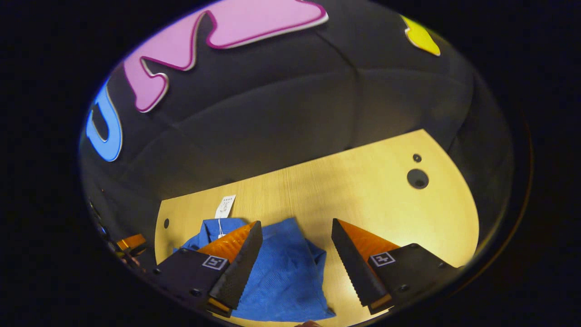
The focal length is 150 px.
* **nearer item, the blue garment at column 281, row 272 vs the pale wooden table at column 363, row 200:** The blue garment.
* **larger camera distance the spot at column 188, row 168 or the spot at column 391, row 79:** The spot at column 188, row 168.
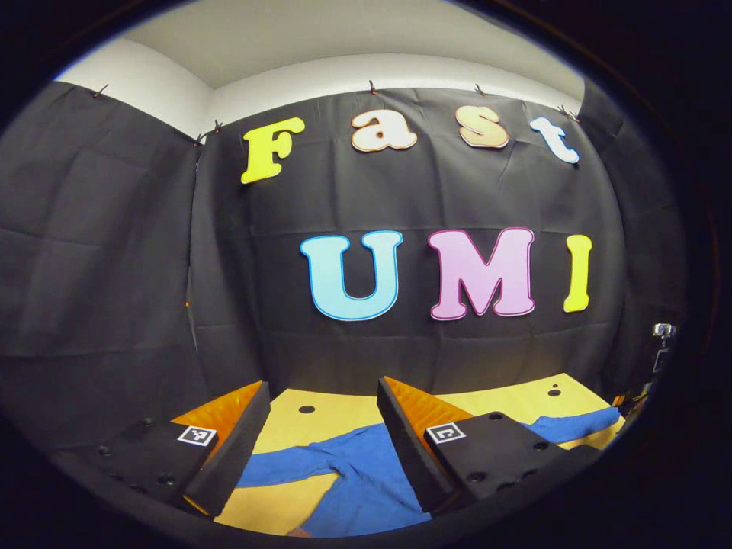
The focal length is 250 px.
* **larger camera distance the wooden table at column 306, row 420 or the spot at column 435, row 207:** The spot at column 435, row 207.
